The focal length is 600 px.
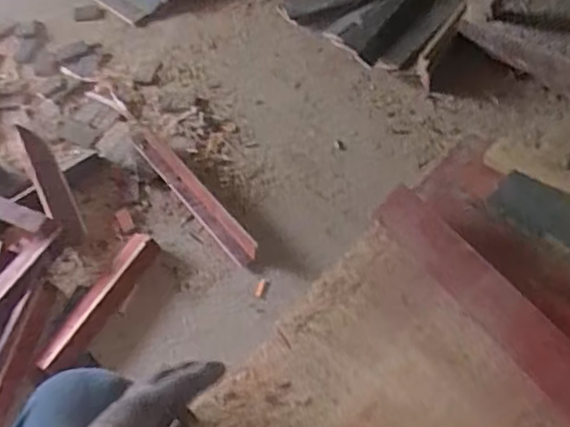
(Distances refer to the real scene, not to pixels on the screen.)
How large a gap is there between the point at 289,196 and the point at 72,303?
0.616 meters

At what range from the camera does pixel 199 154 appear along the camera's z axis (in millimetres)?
1712

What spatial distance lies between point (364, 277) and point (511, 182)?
0.675 feet

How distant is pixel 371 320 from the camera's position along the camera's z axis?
0.628 meters

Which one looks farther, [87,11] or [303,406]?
[87,11]

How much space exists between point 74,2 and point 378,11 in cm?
120.1

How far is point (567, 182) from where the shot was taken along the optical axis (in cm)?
68.9

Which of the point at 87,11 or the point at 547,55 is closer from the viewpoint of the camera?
the point at 547,55

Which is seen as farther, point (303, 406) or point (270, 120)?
point (270, 120)

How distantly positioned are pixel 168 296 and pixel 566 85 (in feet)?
4.190

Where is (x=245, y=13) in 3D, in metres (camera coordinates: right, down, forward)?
(-0.139, -0.697, 2.093)

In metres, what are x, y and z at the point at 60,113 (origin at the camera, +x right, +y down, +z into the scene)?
(-0.721, -0.322, 1.923)

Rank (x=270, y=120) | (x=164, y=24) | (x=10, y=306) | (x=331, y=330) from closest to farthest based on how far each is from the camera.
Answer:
1. (x=331, y=330)
2. (x=10, y=306)
3. (x=270, y=120)
4. (x=164, y=24)

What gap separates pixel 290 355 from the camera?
606 mm

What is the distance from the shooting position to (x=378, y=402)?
0.569 metres

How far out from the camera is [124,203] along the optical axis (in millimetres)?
1645

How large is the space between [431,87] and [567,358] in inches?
53.66

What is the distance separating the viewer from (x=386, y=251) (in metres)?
0.672

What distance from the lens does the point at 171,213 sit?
5.234 feet

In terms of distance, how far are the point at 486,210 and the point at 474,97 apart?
1249 mm

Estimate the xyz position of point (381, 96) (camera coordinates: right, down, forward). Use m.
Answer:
(0.292, -0.354, 1.806)

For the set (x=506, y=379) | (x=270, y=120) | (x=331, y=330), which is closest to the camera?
(x=506, y=379)

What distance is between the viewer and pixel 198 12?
6.938 ft
